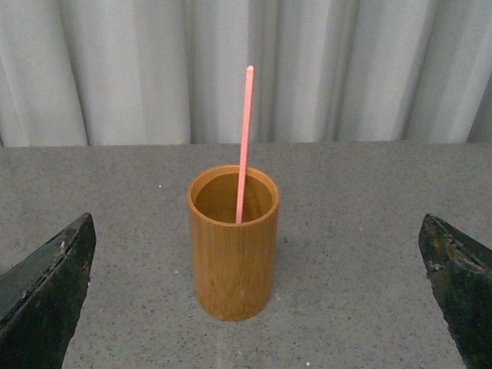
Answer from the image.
The gap from the gripper tips to the cup at pixel (233, 255) is around 0.238 m.
